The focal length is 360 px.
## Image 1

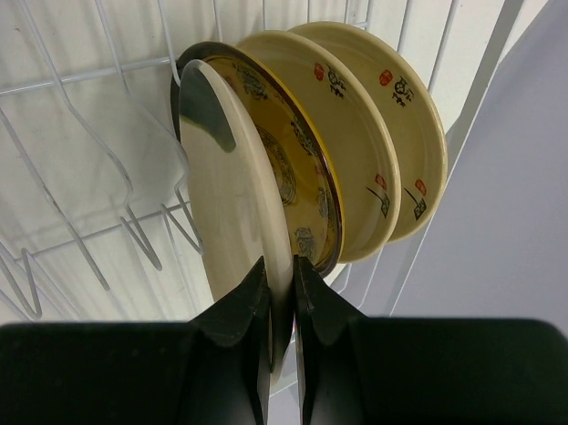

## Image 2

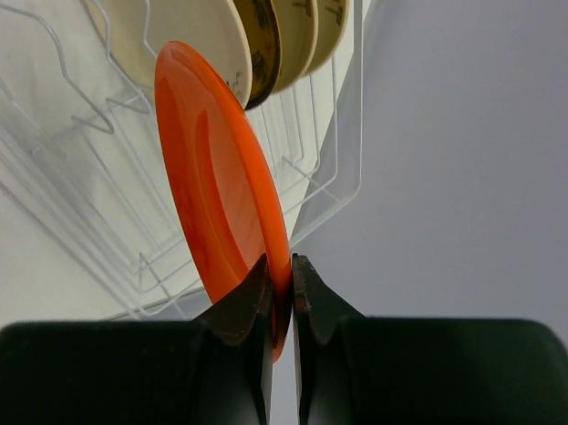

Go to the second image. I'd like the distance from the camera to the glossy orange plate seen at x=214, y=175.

7.0 inches from the camera.

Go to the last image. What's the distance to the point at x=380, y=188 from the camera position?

Approximately 21.5 inches.

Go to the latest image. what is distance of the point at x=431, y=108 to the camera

18.6 inches.

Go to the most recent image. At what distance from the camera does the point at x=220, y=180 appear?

Roughly 6.9 inches from the viewpoint.

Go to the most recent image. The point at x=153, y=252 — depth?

17.8 inches from the camera.

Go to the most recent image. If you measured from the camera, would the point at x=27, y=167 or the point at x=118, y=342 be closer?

The point at x=118, y=342 is closest.

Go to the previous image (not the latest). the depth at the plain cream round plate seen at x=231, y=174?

Depth: 6.6 inches.

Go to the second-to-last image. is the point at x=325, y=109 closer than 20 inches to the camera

Yes.

